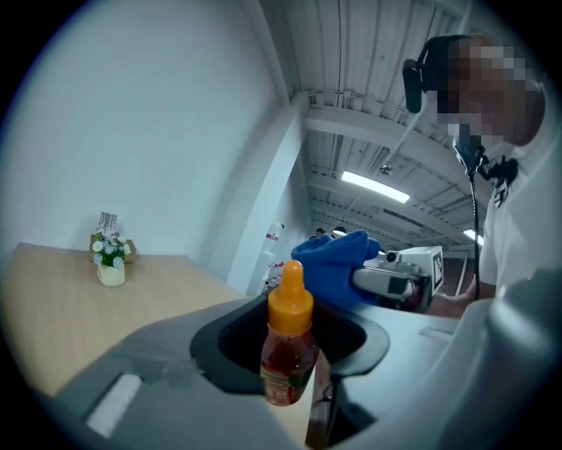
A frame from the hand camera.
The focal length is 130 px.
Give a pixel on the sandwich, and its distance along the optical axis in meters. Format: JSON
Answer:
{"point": null, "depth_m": null}
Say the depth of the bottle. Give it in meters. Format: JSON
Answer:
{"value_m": 0.08}
